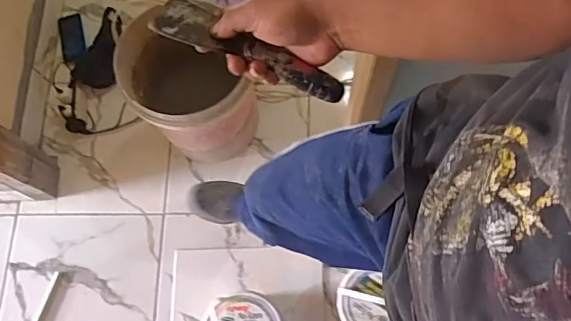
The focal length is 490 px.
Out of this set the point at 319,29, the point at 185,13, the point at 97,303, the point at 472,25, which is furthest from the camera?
the point at 97,303

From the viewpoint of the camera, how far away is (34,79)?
158.9 centimetres

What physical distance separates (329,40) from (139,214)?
1098mm

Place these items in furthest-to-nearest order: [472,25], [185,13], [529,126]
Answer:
[185,13] → [472,25] → [529,126]

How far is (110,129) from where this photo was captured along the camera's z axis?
1557 millimetres

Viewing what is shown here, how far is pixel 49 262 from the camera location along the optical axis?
1408 millimetres

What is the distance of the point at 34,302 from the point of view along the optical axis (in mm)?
1376

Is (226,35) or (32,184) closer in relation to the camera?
(226,35)

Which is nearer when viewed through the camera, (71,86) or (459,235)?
(459,235)

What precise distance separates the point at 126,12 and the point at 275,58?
1.320 meters

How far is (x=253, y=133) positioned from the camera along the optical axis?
1475 millimetres

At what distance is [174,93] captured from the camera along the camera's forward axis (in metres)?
1.282

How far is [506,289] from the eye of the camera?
0.266 metres

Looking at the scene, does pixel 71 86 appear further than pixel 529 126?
Yes

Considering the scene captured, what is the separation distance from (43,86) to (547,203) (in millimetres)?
1619

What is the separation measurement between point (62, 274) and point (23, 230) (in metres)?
0.181

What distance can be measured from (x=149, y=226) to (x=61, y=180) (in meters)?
0.300

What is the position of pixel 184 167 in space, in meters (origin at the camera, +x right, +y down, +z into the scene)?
(-0.294, 0.020, 1.468)

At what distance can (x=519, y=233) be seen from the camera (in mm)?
261

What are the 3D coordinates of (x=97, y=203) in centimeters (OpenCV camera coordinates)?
(-53.4, 12.5, 145.4)

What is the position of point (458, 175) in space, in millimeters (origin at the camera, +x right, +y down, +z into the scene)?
(124, 11, 345)

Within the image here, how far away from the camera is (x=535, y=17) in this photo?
0.368 m

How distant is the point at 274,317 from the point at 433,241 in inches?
34.22
